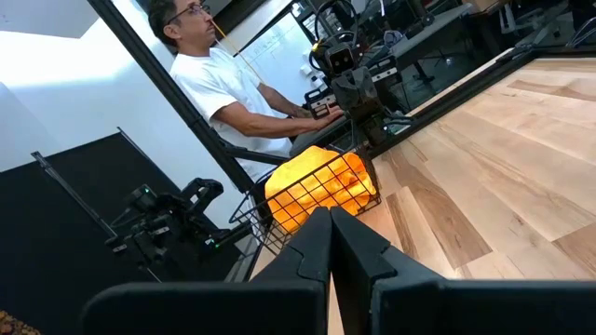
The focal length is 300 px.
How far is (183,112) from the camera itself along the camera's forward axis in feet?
2.391

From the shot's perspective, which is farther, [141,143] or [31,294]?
[141,143]

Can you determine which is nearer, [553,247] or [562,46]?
[553,247]

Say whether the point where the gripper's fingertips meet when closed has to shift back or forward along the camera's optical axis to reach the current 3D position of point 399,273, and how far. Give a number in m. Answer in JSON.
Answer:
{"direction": "back", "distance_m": 0.047}

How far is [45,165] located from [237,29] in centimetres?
201.5

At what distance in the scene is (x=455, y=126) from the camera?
61.1 cm

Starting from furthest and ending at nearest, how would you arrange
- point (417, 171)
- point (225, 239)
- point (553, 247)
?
point (225, 239) > point (417, 171) > point (553, 247)

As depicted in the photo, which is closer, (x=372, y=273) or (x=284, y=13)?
(x=372, y=273)

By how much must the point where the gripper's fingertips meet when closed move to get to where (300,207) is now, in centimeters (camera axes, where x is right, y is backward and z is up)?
(-1.5, -43.4, -5.2)

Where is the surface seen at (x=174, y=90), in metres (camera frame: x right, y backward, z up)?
(-0.304, -0.716, 0.185)

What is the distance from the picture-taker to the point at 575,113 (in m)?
0.409

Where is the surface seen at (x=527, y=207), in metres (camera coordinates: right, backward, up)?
(0.243, -0.325, -0.043)

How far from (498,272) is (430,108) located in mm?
539

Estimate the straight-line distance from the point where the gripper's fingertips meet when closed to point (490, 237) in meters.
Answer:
0.293

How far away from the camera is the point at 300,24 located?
9.719ft

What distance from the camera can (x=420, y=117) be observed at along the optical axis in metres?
0.741

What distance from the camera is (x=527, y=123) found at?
0.460m

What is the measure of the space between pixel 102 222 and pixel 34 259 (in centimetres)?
45.7

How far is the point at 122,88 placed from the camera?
2.790 m

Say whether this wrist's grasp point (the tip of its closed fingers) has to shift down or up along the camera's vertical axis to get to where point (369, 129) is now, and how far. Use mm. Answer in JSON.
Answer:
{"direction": "up", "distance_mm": 112}

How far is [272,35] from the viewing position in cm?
301.6

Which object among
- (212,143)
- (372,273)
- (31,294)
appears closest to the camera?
(372,273)

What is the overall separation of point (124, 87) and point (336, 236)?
328.3cm

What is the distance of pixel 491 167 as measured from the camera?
42.7cm

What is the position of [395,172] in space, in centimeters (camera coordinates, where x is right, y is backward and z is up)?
(18.6, -60.9, -0.8)

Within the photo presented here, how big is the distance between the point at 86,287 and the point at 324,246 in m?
2.426

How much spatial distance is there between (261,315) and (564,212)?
1.203ft
